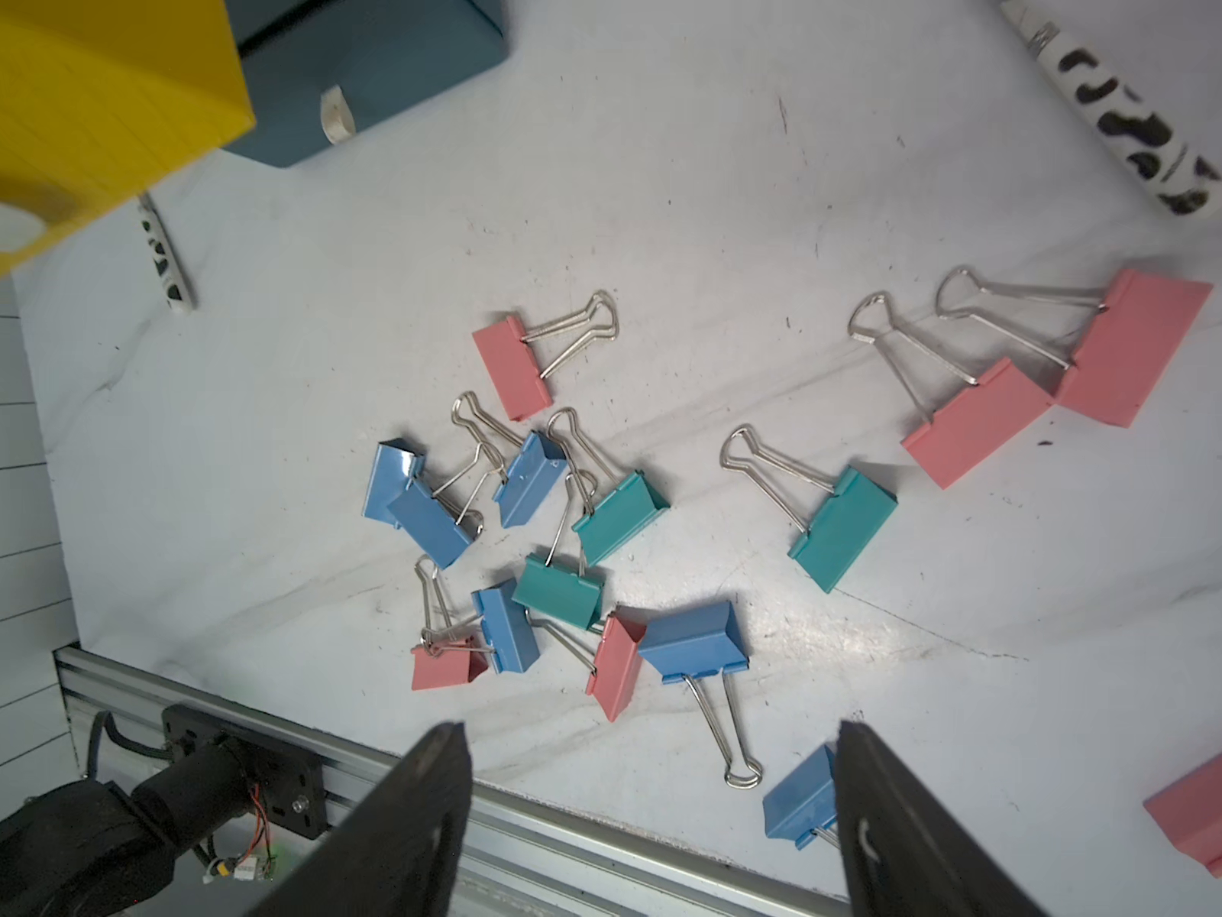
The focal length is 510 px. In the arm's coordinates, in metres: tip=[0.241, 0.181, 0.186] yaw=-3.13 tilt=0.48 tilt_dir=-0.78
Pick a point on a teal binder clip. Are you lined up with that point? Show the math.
Teal binder clip: pixel (850, 517)
Where the gripper would land: (773, 525)
Offset right in the picture: about 0.035 m
Offset up in the picture: about 0.009 m
Picture right, in the arm's axes = (cos(yaw), sin(yaw)) = (cos(-3.13), sin(-3.13)) = (-1.000, -0.012)
Picture up, in the arm's axes = (-sin(yaw), cos(yaw)) = (0.012, -1.000)
Move = offset right * picture right + offset up * picture up = 0.035 * (-1.000, -0.012) + 0.009 * (0.012, -1.000) = (-0.035, -0.009) m
New position = tip + move = (0.241, 0.181) + (-0.035, -0.009) = (0.206, 0.172) m
Distance to move = sqrt((-0.035)^2 + (-0.009)^2) = 0.036 m
Lined up (within 0.02 m)? 0.036 >= 0.02, so no
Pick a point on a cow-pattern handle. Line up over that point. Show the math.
Cow-pattern handle: pixel (1171, 170)
Where the gripper would land: (773, 525)
Offset right in the picture: about 0.136 m
Offset up in the picture: about 0.135 m
Picture right, in the arm's axes = (cos(yaw), sin(yaw)) = (cos(-3.13), sin(-3.13)) = (-1.000, -0.012)
Picture up, in the arm's axes = (-sin(yaw), cos(yaw)) = (0.012, -1.000)
Move = offset right * picture right + offset up * picture up = 0.136 * (-1.000, -0.012) + 0.135 * (0.012, -1.000) = (-0.134, -0.137) m
New position = tip + move = (0.241, 0.181) + (-0.134, -0.137) = (0.107, 0.044) m
Distance to move = sqrt((-0.134)^2 + (-0.137)^2) = 0.192 m
Lined up to begin with (within 0.02 m)? 0.192 >= 0.02, so no
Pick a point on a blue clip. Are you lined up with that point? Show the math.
Blue clip: pixel (800, 807)
Where the gripper would land: (773, 525)
Offset right in the picture: about 0.019 m
Offset up in the picture: about -0.130 m
Picture right, in the arm's axes = (cos(yaw), sin(yaw)) = (cos(-3.13), sin(-3.13)) = (-1.000, -0.012)
Picture up, in the arm's axes = (-sin(yaw), cos(yaw)) = (0.012, -1.000)
Move = offset right * picture right + offset up * picture up = 0.019 * (-1.000, -0.012) + (-0.130) * (0.012, -1.000) = (-0.021, 0.130) m
New position = tip + move = (0.241, 0.181) + (-0.021, 0.130) = (0.220, 0.311) m
Distance to move = sqrt((-0.021)^2 + 0.130^2) = 0.132 m
Lined up (within 0.02 m)? 0.132 >= 0.02, so no
